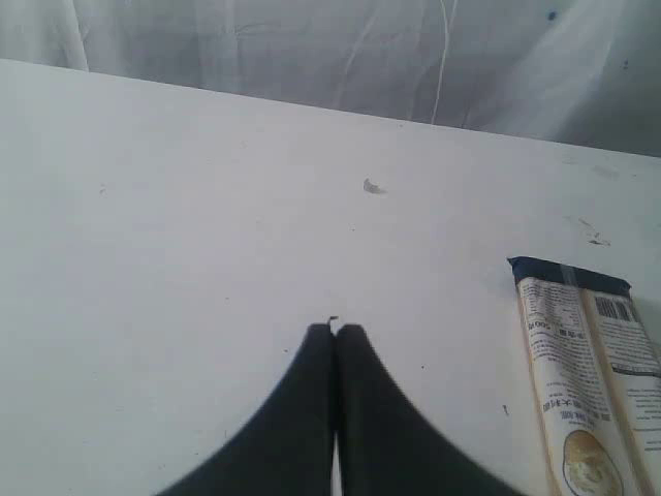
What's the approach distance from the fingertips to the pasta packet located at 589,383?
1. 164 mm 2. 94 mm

1

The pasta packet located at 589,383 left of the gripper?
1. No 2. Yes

1

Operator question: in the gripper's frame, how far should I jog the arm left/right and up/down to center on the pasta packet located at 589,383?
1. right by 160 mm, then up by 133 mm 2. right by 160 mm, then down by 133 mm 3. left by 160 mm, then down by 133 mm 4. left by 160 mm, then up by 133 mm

2

